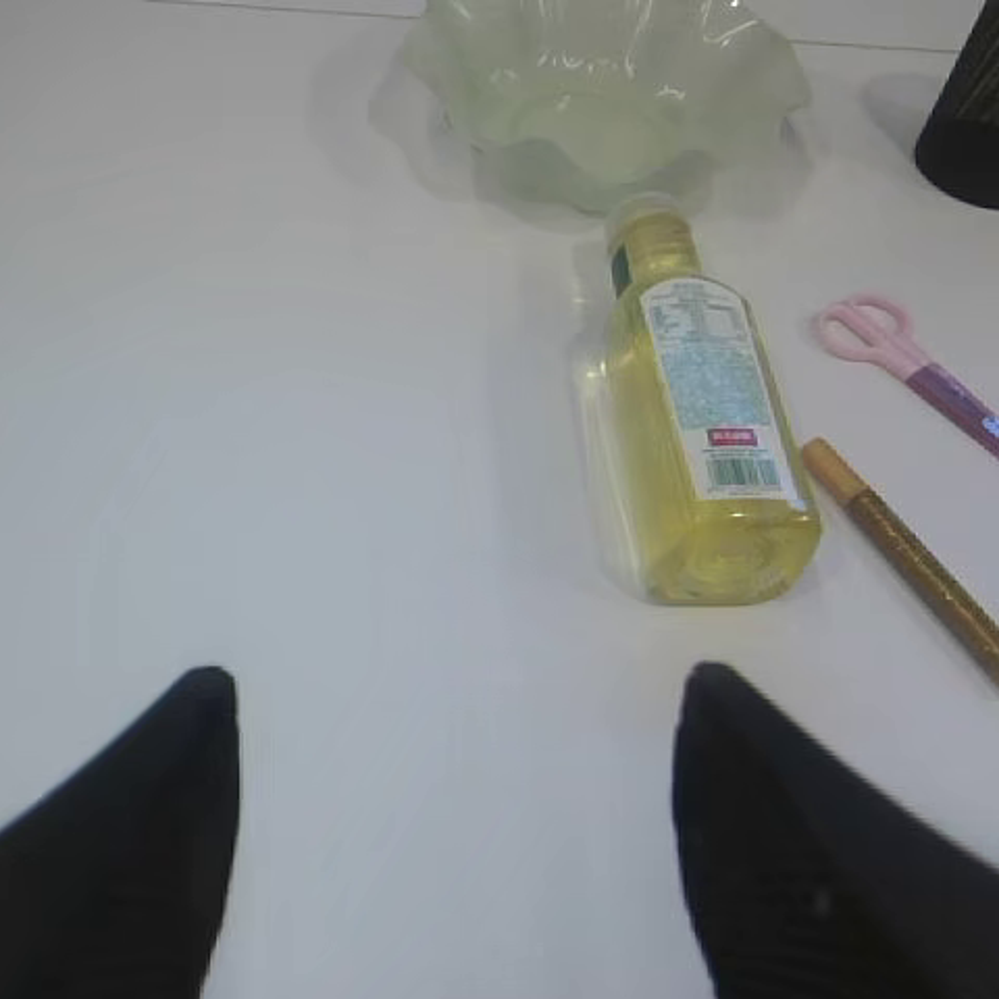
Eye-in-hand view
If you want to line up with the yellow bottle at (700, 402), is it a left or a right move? Right.
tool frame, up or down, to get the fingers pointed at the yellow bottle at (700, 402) Down.
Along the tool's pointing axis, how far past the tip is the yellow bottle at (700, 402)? 27.8 centimetres.
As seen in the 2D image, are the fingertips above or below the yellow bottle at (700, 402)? Below.
